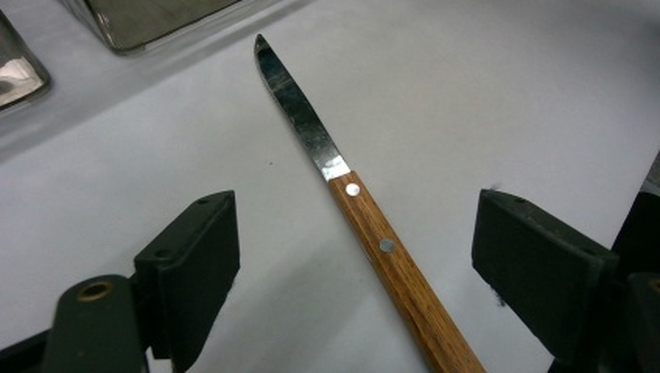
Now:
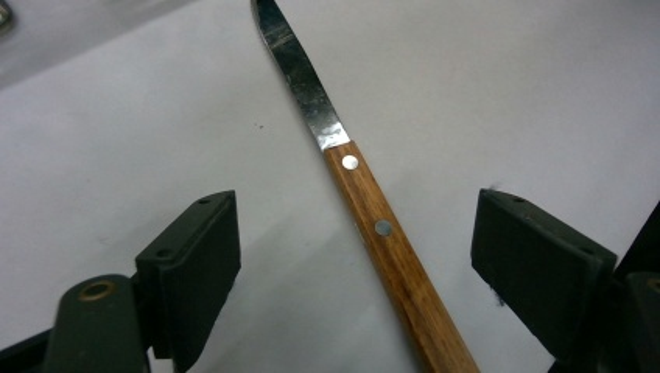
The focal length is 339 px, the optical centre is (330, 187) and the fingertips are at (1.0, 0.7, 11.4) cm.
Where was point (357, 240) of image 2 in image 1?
[363, 257]
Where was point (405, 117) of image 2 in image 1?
[398, 147]
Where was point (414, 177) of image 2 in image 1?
[411, 200]
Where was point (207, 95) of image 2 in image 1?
[221, 138]
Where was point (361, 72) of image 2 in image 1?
[356, 111]
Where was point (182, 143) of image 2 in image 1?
[201, 181]
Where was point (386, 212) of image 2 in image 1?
[388, 231]
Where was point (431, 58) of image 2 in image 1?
[416, 95]
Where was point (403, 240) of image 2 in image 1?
[405, 255]
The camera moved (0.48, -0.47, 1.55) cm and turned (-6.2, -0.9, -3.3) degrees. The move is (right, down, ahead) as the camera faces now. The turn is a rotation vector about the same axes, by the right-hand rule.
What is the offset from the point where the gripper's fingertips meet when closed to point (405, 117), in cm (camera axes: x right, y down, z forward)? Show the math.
In image 1: (398, 147)
Lens distortion: small
Without the rotation = (398, 147) rotated by (6.2, 0.9, 3.3) degrees = (408, 113)
Parallax in y = 113 - 117 = -4 px, too small to triangulate
Depth ≈ 15.2 cm
Right of the camera = (x - centre x) × depth / focal length = (405 - 330) × 15.2 / 339 = 3.4 cm
Down from the camera = (y - centre y) × depth / focal length = (117 - 187) × 15.2 / 339 = -3.1 cm
Offset = (right, down, depth) - fingertips = (3.4, -3.1, 15.2) - (1.0, 0.7, 11.4) = (2.4, -3.8, 3.8) cm
If I closed now, would that point be between the fingertips? no
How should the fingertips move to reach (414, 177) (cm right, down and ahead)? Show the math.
In image 1: (411, 200)
Lens distortion: small
Without the rotation = (411, 200) rotated by (6.2, 0.9, 3.3) degrees = (417, 168)
Parallax in y = 168 - 177 = -9 px, too small to triangulate
Depth ≈ 14.1 cm
Right of the camera = (x - centre x) × depth / focal length = (414 - 330) × 14.1 / 339 = 3.5 cm
Down from the camera = (y - centre y) × depth / focal length = (177 - 187) × 14.1 / 339 = -0.4 cm
Offset = (right, down, depth) - fingertips = (3.5, -0.4, 14.1) - (1.0, 0.7, 11.4) = (2.5, -1.1, 2.7) cm
If I closed now, would that point be between the fingertips? no
